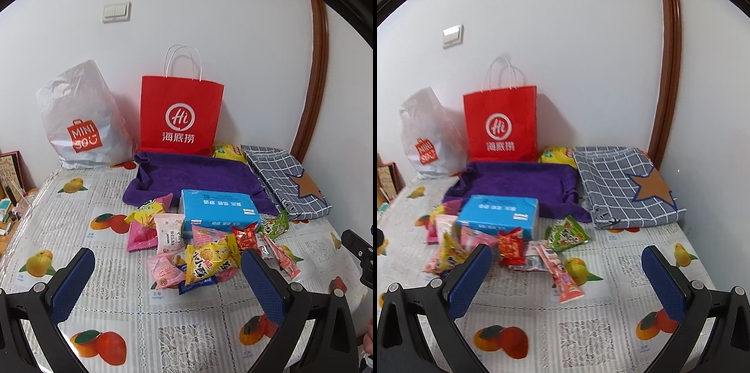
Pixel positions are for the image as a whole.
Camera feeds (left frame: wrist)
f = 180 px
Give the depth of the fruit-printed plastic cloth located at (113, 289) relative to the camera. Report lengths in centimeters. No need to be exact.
22 centimeters from the camera.
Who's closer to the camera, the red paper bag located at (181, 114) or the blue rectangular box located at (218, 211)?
The nearer one is the blue rectangular box.
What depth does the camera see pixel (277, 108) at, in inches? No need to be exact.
The depth is 24 inches.
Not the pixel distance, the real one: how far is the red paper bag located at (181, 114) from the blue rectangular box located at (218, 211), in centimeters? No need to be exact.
approx 30 centimeters
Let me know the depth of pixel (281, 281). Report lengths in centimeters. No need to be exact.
That's 7 centimeters.
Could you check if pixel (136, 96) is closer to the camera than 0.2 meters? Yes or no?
No.
